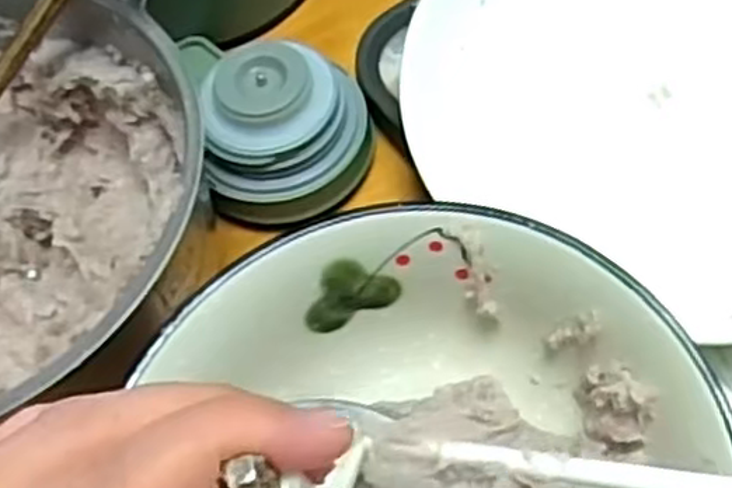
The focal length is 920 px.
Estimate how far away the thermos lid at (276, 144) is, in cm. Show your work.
Edges: (202, 129), (373, 129)
Physical span ≈ 7.1 cm
Span in the image = 373 - 202 = 171 px
Depth = focal length * physical span / span in the image = 920 * 7.1 / 171 = 38.2 cm
